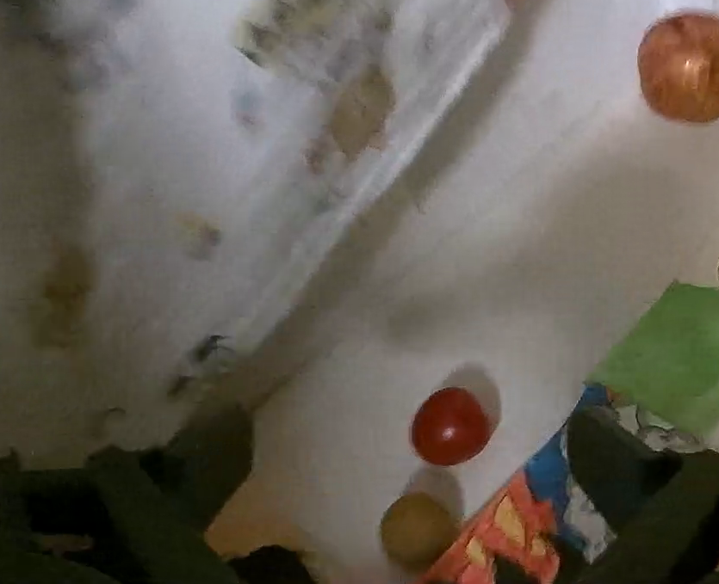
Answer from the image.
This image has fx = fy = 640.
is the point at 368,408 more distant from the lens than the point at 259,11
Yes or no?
Yes.
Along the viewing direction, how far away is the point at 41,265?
About 0.190 m.
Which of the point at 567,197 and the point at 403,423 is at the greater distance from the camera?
The point at 567,197.
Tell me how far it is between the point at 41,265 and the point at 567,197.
About 0.254 m.
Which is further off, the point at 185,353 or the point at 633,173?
The point at 633,173.
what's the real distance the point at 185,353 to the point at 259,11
About 0.130 m.
